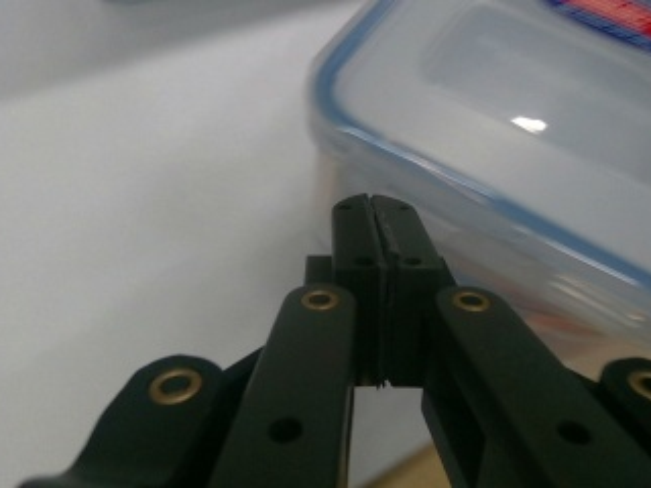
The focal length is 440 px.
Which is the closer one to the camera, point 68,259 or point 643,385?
point 643,385

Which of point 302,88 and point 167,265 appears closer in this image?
point 167,265

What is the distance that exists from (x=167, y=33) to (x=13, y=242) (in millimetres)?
117

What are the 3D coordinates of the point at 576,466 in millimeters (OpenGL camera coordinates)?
(27, -24, -46)

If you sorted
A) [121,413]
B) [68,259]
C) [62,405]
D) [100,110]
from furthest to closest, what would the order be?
1. [100,110]
2. [68,259]
3. [62,405]
4. [121,413]

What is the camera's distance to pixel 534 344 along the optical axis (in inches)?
2.59

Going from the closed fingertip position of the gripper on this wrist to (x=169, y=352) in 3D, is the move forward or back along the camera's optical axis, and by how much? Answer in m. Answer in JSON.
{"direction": "forward", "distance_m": 0.029}

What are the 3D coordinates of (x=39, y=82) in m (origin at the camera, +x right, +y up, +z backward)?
(-0.118, 0.067, -0.186)

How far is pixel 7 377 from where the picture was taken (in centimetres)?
13.3

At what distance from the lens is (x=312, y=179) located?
176mm

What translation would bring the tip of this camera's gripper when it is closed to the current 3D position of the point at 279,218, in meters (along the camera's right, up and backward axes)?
(-0.031, 0.012, -0.055)

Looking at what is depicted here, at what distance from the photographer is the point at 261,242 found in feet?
0.53

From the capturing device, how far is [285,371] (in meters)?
0.06

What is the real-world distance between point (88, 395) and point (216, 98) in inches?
4.91

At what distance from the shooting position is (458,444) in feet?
0.23

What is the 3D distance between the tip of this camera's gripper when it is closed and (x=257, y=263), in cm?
5.9

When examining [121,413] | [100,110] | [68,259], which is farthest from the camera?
[100,110]

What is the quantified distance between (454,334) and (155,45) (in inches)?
7.70

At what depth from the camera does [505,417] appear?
0.175ft

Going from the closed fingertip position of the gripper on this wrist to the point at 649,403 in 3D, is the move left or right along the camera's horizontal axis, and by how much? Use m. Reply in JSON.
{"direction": "right", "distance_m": 0.030}

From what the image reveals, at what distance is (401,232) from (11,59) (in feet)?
0.63

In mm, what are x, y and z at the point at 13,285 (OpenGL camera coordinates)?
(-101, -14, -145)

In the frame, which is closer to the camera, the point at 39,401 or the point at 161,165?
the point at 39,401

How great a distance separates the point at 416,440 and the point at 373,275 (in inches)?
3.08

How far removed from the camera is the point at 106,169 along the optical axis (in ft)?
0.56

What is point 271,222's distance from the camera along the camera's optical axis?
165mm

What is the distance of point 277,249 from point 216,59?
0.10 metres
